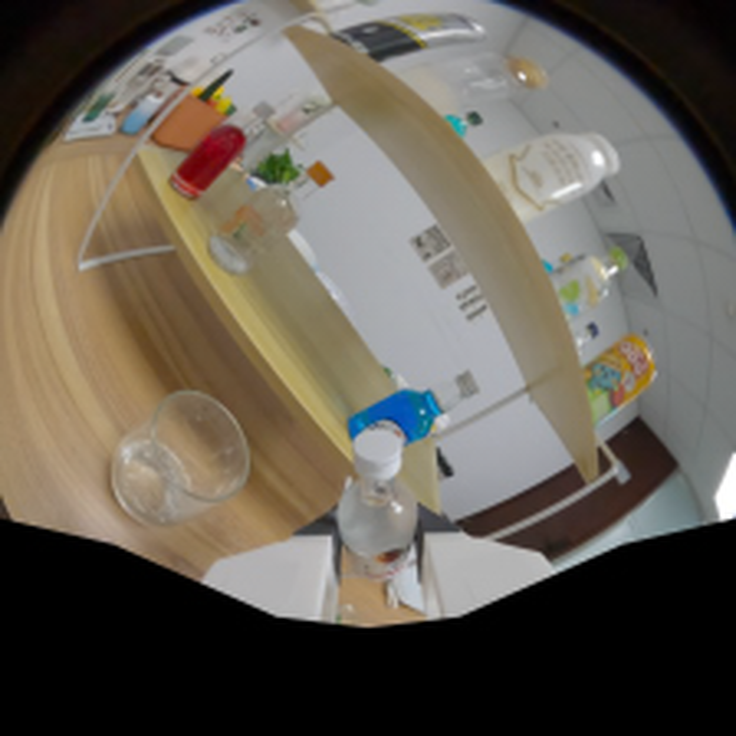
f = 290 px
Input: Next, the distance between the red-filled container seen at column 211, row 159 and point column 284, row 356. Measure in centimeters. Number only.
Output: 16.6
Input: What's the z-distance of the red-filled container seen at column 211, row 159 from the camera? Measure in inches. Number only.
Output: 5.6
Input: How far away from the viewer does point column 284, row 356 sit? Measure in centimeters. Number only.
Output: 19.3
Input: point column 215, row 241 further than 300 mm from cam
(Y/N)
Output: N
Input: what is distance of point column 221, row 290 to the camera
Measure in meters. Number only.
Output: 0.162
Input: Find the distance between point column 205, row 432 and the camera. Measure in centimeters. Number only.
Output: 15.9
